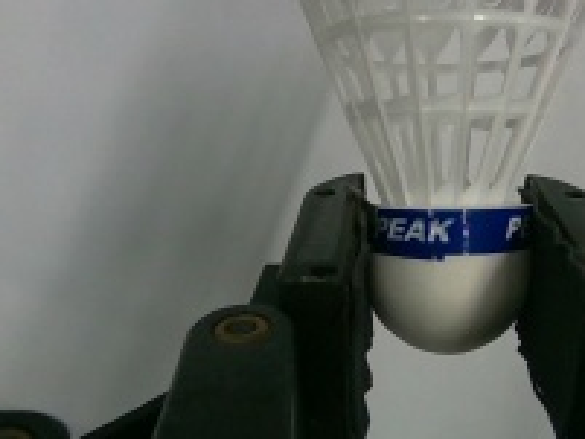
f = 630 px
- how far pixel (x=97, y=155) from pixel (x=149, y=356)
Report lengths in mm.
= 74
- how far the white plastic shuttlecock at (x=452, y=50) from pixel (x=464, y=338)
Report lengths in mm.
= 37
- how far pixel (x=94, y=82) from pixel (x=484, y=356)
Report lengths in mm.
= 172
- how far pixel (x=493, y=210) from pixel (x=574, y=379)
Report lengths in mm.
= 22
